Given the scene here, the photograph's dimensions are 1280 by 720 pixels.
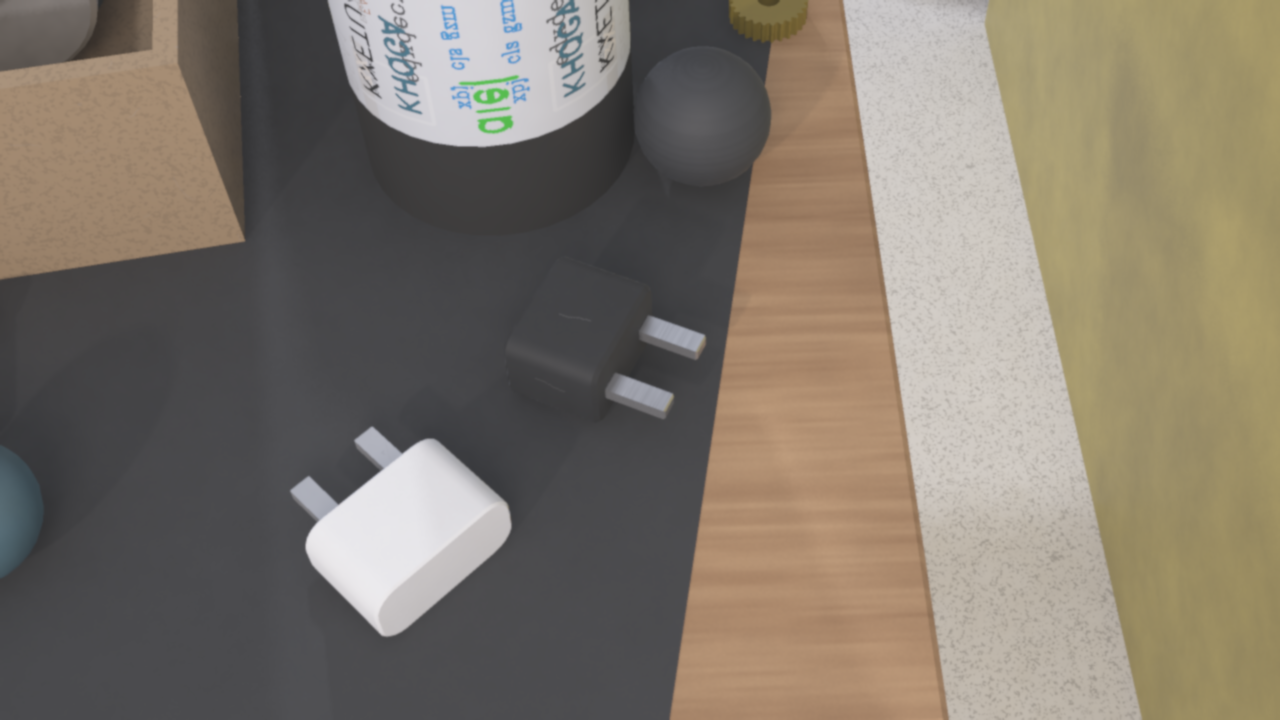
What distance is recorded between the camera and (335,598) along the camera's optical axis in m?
0.394

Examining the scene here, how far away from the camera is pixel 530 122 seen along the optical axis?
429mm

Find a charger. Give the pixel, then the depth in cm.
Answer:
[403, 531], 37.9 cm

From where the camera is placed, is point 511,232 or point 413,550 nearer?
point 413,550

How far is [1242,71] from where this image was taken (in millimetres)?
857

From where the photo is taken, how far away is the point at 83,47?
49.9cm

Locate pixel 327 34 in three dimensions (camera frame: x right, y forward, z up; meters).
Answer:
(-0.109, 0.522, 0.114)

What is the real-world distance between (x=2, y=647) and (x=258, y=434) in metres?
0.087

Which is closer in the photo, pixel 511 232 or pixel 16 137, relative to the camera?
pixel 16 137

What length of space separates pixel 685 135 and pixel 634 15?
0.097 meters

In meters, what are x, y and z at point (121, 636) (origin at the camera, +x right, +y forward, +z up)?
(-0.135, 0.389, -0.072)

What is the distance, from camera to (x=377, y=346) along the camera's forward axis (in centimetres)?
44.2

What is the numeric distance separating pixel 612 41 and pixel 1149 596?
0.767 m

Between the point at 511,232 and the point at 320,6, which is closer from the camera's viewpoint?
the point at 511,232

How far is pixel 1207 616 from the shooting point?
0.941m

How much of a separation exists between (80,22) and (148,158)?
3.41 inches

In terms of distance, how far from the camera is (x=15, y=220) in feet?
1.453

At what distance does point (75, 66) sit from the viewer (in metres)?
0.407
